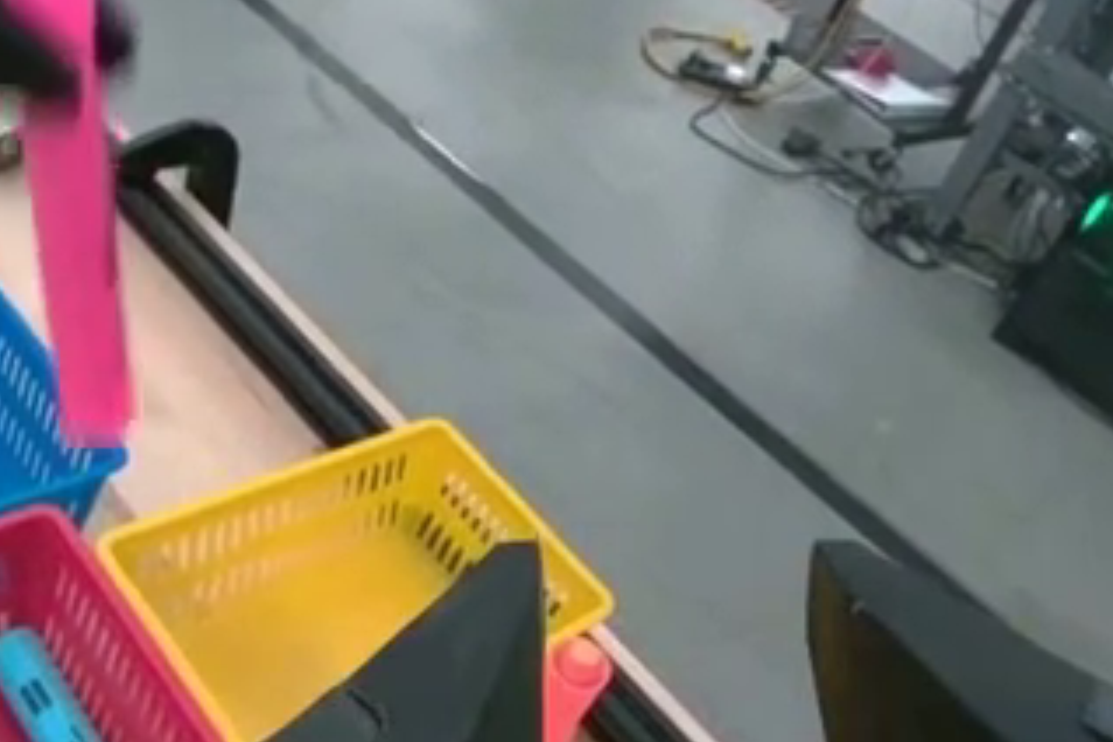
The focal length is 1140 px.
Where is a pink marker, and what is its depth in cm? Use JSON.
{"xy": [64, 169], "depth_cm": 23.8}
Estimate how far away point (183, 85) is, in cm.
240.5
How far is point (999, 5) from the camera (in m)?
4.07
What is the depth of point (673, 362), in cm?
222.7
